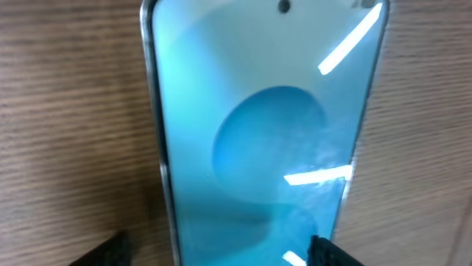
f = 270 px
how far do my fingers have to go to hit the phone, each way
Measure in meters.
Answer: right 0.011 m; up 0.061 m; forward 0.008 m
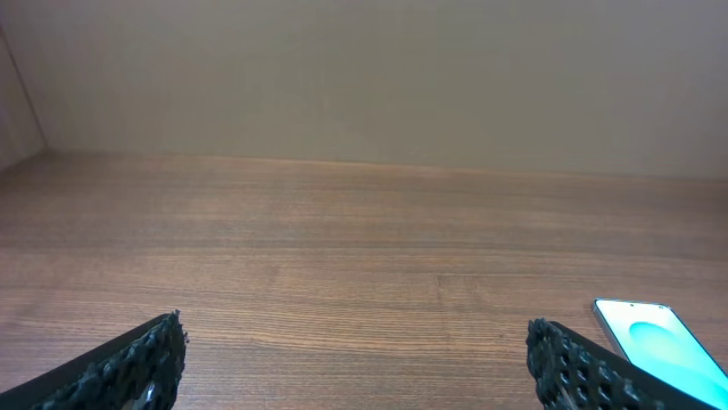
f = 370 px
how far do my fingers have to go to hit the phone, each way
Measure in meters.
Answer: right 0.249 m; down 0.168 m; forward 0.164 m
